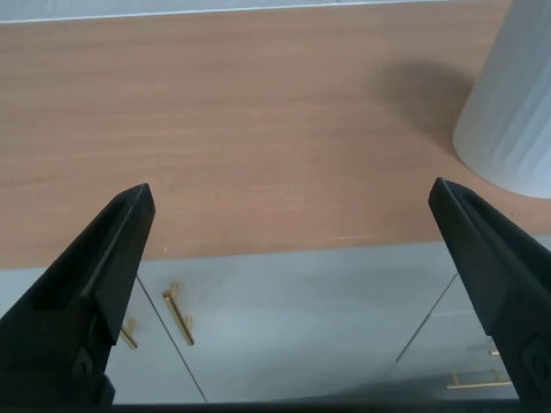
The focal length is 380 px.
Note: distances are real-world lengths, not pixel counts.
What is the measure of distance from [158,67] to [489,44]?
53.4 cm

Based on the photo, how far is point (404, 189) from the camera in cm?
41.6

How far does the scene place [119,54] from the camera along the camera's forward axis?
584mm

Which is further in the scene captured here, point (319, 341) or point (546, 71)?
point (319, 341)

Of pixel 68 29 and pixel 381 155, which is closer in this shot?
pixel 381 155

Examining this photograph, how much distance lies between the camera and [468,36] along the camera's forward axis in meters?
0.646

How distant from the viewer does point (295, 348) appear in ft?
1.851

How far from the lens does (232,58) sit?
23.06 inches

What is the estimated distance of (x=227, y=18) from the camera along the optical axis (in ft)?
2.210

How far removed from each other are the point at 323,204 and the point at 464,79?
0.332 meters

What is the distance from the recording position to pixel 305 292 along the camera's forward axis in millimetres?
418

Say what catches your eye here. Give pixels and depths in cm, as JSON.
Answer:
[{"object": "holder", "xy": [543, 102], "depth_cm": 35.2}]

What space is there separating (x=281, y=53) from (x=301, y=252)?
373 millimetres

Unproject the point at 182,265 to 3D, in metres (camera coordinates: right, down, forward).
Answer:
(-0.089, 0.056, 0.356)

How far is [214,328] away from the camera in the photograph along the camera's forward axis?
48.0cm

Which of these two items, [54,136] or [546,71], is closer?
[546,71]

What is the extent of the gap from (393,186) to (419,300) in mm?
148

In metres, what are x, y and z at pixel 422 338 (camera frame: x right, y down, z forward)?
(0.224, 0.202, 0.572)
